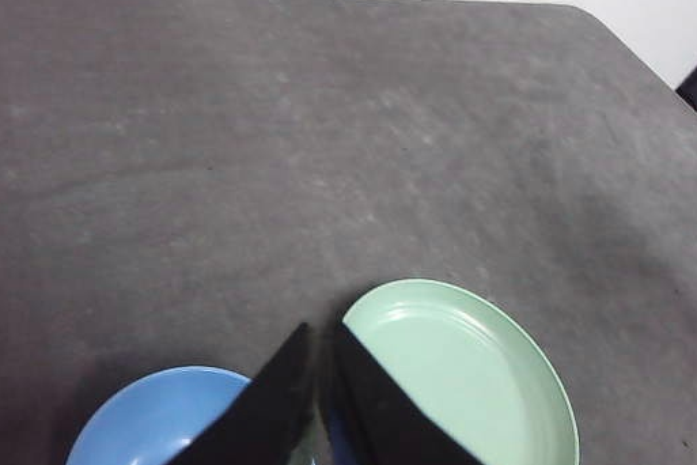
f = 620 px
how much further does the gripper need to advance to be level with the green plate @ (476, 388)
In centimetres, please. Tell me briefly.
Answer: 29.9 centimetres along the approach axis.
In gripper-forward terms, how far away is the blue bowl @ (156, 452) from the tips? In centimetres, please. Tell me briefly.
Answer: 19.6 centimetres along the approach axis.
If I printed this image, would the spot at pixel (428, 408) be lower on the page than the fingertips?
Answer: Yes.
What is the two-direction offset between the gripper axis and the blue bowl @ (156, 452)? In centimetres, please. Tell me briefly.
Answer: That's 10.3 centimetres left and 21.2 centimetres down.
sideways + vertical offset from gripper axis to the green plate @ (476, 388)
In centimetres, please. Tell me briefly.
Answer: Needs 12.0 centimetres right and 24.5 centimetres down to point at the green plate @ (476, 388).
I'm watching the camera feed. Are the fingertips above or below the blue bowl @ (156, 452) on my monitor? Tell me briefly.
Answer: The fingertips appear above the blue bowl @ (156, 452) in the image.
